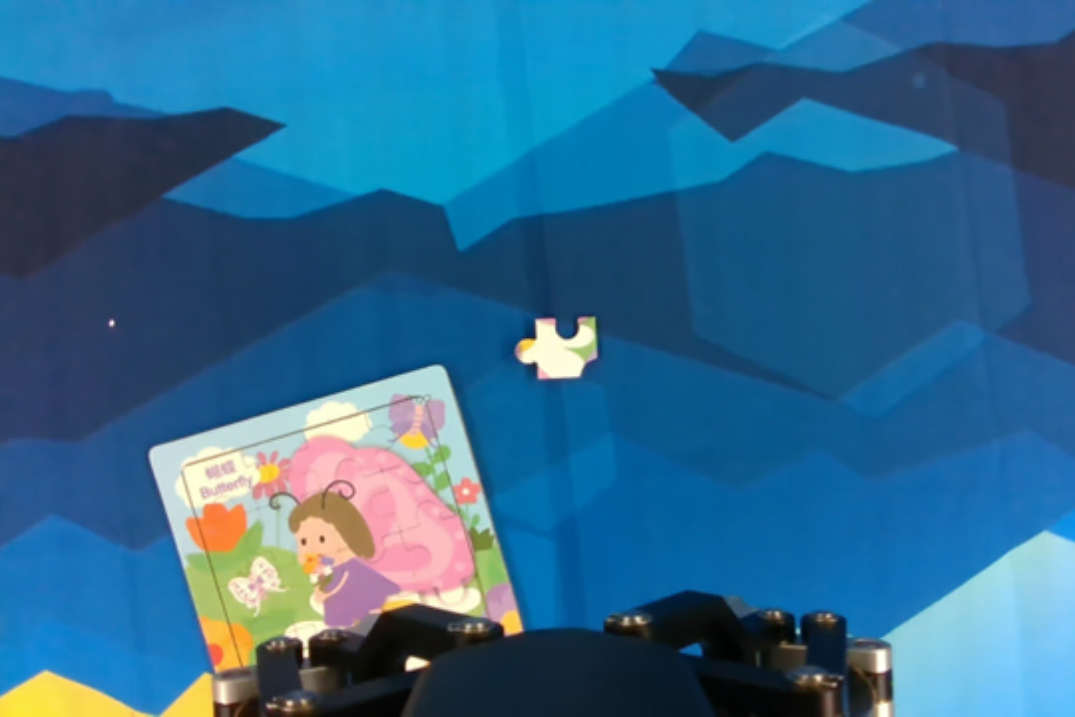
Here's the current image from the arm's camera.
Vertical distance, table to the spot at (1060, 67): 0.0 centimetres
